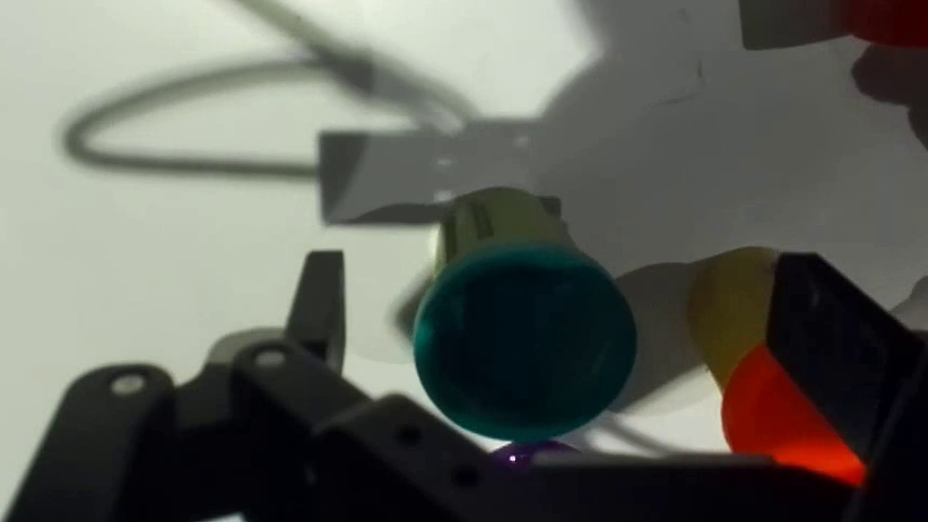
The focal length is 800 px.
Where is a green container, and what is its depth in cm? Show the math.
Position in the image: (525, 323)
Edges: (428, 293), (636, 347)
Apparent size = √((636 - 428)² + (347 - 293)²) = 215 px
Real size ≈ 4.5 cm
Distance from the camera = focal length · real size / apparent size = 800 · 4.5 / 215 = 16.7 cm
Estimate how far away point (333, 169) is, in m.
0.227
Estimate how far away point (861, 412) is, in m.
0.129
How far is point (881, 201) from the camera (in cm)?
22.9
